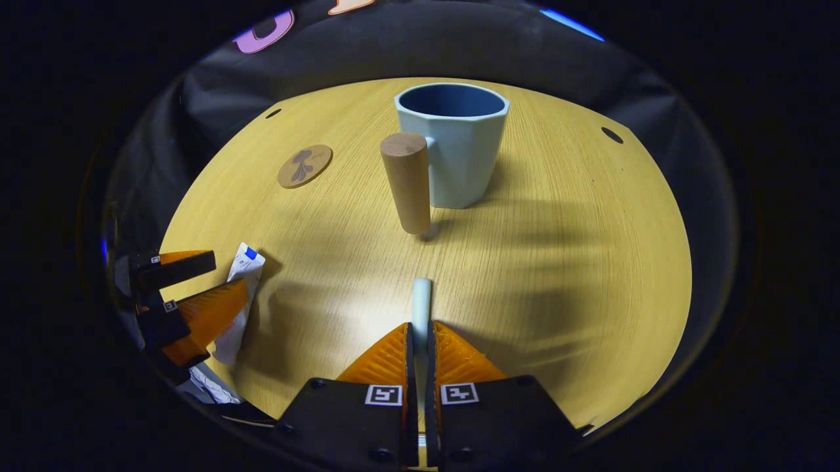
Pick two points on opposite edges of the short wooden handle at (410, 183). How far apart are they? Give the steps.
True span: about 2.0 cm
Edge pixels: (390, 185), (428, 182)
Span in the image = sqrt((428 - 390)^2 + (185 - 182)^2) = 38 px
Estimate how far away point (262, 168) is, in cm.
24.9
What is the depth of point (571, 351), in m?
0.12
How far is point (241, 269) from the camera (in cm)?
14.2
